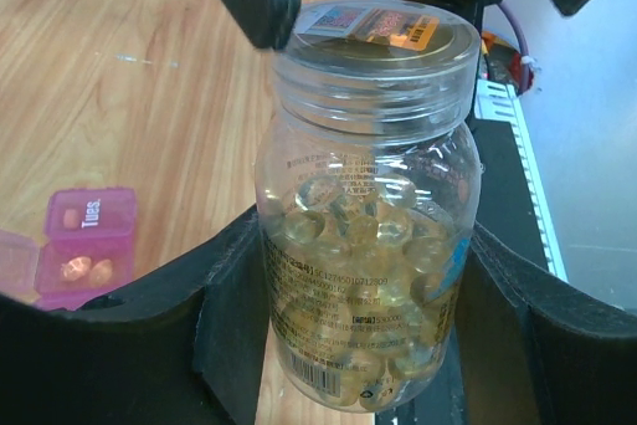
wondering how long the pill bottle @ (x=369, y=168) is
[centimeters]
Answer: 9.4 centimeters
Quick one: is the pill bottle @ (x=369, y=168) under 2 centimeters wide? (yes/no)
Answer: no
